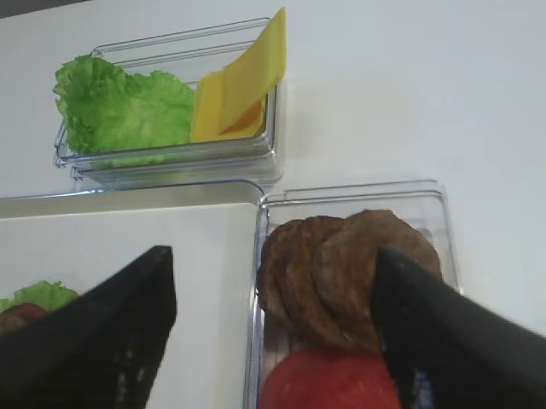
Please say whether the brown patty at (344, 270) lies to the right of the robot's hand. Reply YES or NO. YES
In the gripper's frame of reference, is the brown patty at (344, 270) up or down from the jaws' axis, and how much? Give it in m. In the tool frame, the vertical correction needed to align with the brown patty at (344, 270) is 0.074 m down.
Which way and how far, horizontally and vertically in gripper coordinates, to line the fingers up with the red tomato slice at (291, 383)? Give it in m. It's 0.011 m right and 0.141 m down in the gripper's frame.
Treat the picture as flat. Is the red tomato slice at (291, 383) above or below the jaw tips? In the picture, the red tomato slice at (291, 383) is below the jaw tips.
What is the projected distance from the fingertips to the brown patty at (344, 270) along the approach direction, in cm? 12.0 cm more.
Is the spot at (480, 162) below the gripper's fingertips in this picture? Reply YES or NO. NO.
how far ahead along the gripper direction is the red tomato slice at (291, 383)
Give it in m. 0.095 m ahead.
